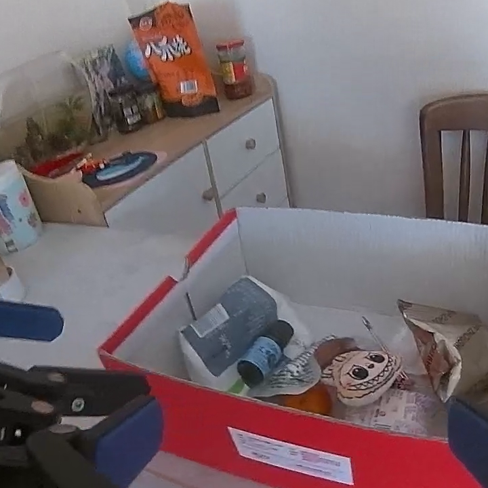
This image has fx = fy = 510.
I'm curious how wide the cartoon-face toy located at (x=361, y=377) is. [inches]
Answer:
2 inches
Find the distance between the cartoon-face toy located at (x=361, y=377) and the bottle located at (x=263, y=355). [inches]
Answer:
4 inches
